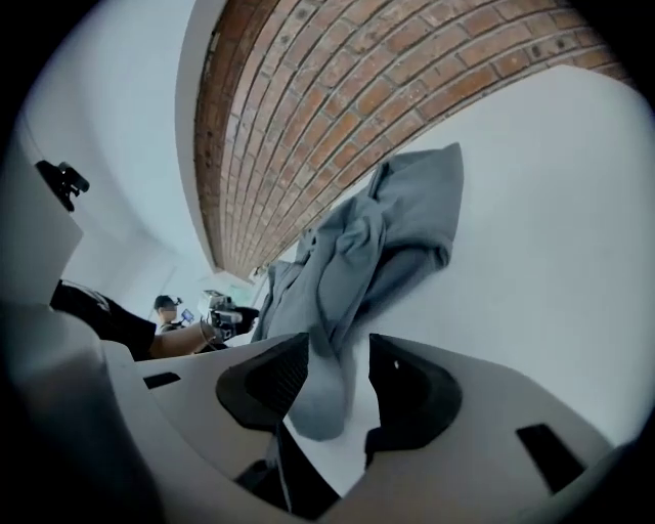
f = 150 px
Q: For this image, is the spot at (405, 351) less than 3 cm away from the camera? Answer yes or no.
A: No.
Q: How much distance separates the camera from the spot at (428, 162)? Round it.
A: About 18 cm.
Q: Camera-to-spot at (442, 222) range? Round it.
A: About 12 cm.
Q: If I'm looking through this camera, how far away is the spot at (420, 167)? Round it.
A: About 19 cm.
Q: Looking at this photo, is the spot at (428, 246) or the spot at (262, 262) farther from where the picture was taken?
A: The spot at (262, 262).
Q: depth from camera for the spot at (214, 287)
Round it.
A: About 228 cm.
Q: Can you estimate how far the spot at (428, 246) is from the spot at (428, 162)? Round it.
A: About 15 cm.
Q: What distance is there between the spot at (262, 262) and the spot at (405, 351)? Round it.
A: About 158 cm.
